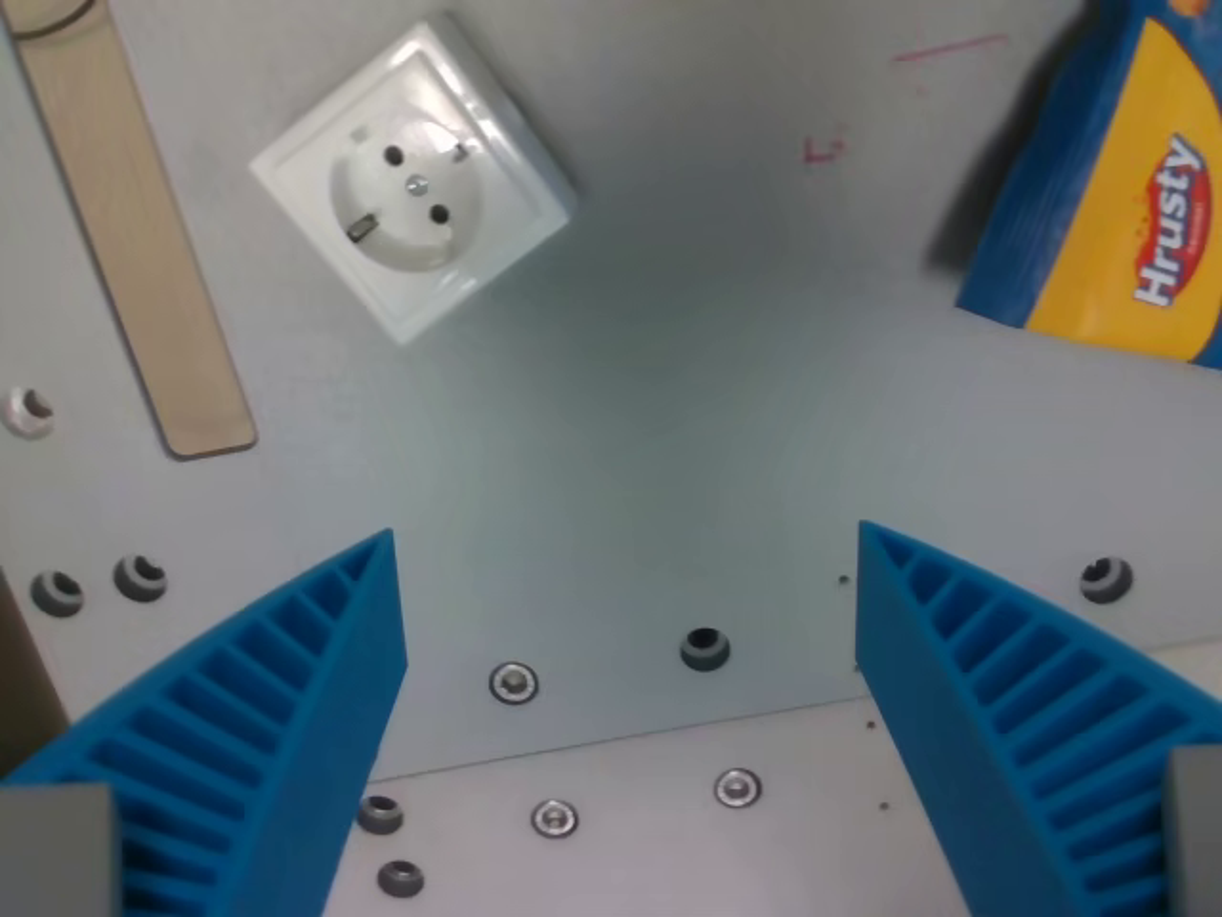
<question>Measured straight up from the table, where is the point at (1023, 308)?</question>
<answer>3.6 centimetres</answer>
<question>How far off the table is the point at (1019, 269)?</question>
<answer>3.4 centimetres</answer>
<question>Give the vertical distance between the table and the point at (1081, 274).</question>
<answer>3.5 centimetres</answer>
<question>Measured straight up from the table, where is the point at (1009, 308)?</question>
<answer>3.7 centimetres</answer>
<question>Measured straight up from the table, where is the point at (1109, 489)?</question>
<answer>0.0 centimetres</answer>
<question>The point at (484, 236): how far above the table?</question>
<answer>4.9 centimetres</answer>
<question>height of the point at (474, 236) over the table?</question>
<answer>4.9 centimetres</answer>
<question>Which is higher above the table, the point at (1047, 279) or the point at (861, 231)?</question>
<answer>The point at (1047, 279)</answer>
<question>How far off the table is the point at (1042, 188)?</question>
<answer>3.0 centimetres</answer>
